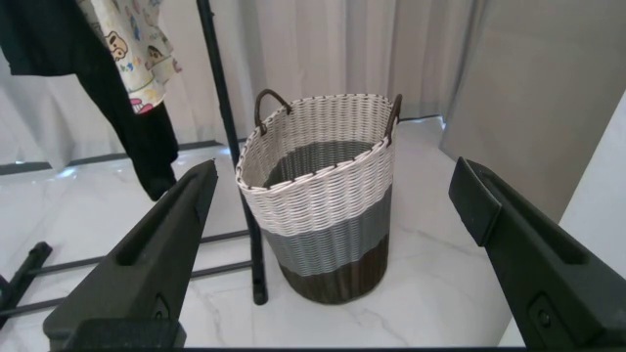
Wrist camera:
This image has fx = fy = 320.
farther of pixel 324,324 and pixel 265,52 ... Pixel 265,52
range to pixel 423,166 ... 1.4 meters
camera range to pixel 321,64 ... 1.5 meters
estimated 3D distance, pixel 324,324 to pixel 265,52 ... 1.1 meters
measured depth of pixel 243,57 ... 1.4 meters
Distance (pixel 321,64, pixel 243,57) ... 0.4 meters
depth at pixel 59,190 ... 1.4 meters
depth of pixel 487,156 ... 1.2 meters
